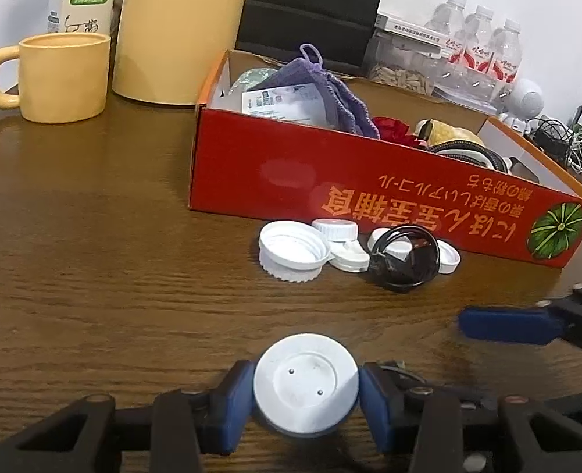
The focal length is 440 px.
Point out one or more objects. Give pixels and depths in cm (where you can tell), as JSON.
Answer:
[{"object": "coiled black cable", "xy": [404, 263]}, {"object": "loose white caps", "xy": [294, 249], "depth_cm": 24.1}, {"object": "yellow mug", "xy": [64, 77], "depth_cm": 34.4}, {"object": "round white lid", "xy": [306, 391], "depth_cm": 14.3}, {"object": "red box", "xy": [370, 191], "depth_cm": 27.9}, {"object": "brown table", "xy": [21, 284], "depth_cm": 19.1}]

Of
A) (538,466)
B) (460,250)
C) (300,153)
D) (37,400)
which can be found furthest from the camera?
(460,250)

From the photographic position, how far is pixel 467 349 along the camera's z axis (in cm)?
22.3

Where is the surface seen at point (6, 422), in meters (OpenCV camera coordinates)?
(-0.111, 0.069, 0.129)

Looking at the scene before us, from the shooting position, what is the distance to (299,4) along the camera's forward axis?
1.779 feet

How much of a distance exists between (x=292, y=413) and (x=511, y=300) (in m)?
0.208

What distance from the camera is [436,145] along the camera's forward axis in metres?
0.367

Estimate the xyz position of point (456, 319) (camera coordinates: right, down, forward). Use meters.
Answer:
(0.099, 0.049, 0.244)

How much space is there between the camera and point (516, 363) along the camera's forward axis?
0.722ft

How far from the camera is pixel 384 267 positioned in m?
0.248

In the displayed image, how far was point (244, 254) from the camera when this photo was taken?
25.3 cm

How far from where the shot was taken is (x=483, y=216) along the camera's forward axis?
29.7cm

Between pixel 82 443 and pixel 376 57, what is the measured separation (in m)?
0.627

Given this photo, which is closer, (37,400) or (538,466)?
(538,466)

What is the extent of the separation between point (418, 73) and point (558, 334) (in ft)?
1.686

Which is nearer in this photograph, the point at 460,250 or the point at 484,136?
the point at 460,250

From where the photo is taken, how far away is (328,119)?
285 millimetres
